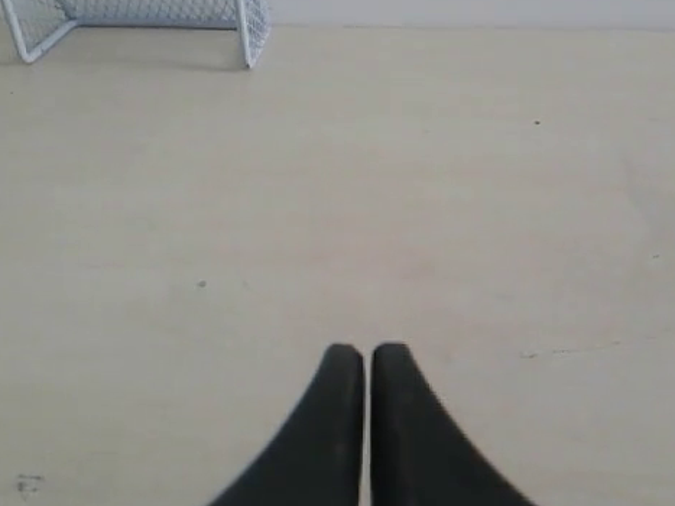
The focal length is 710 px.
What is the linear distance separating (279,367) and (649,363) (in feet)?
0.571

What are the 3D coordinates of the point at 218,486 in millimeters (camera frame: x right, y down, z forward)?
(-48, 94, 302)

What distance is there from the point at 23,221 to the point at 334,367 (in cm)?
39.1

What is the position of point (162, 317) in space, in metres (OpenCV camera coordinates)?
(-0.089, 0.033, 0.376)

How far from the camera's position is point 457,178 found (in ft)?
1.494

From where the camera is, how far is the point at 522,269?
386mm

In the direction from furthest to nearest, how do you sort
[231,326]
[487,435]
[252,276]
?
[252,276] → [231,326] → [487,435]

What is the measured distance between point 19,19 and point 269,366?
435 mm

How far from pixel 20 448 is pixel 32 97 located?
13.34 inches

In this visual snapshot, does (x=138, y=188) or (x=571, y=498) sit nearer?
(x=571, y=498)

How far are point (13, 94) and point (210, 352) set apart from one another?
0.339m

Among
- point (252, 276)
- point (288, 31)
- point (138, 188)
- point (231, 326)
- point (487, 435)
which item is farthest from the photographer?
point (288, 31)

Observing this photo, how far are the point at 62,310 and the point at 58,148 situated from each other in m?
0.169

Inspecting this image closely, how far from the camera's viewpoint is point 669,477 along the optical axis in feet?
0.948

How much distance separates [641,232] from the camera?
40.4cm

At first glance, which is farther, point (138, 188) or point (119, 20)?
point (119, 20)

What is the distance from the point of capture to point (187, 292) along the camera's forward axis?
1.276ft

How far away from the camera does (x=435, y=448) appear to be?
0.278ft

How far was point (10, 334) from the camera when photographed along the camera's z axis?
1.227 feet

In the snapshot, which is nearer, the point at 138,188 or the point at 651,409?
the point at 651,409

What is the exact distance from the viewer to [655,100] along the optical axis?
1.701 ft

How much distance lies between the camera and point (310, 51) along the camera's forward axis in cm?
61.5

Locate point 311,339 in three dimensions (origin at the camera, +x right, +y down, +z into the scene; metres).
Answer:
(-0.013, 0.042, 0.358)
